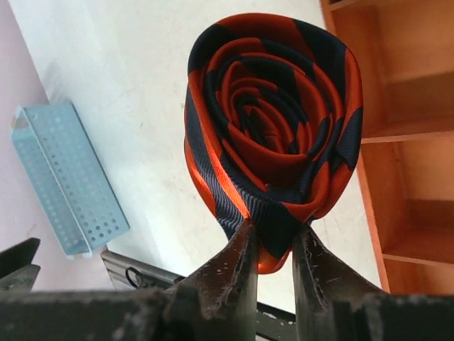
Lengthwise, the fabric @ [272, 106] comes in at around 101 mm.
The breadth of the fabric @ [272, 106] is about 63 mm.
The depth of the fabric @ [272, 106] is 145 mm.
